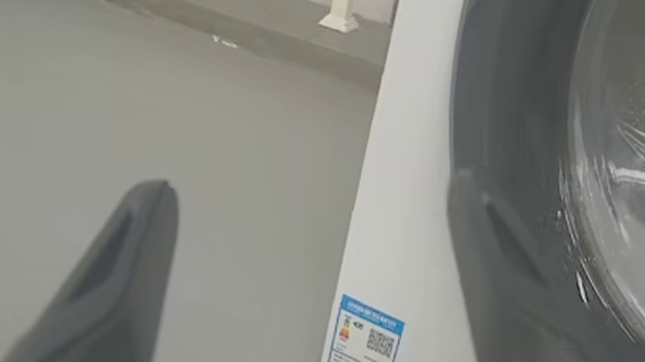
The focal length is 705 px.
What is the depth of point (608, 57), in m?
0.524
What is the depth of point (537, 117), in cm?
52.4
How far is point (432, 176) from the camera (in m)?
0.598
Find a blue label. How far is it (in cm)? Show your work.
Position in the image: (365, 344)
Edges: (328, 340), (396, 358)
Span in the image = sqrt((396 - 328)^2 + (358 - 340)^2) = 70 px
Actual span ≈ 7.0 cm
Depth = focal length * actual span / span in the image = 705 * 7.0 / 70 = 70.5 cm
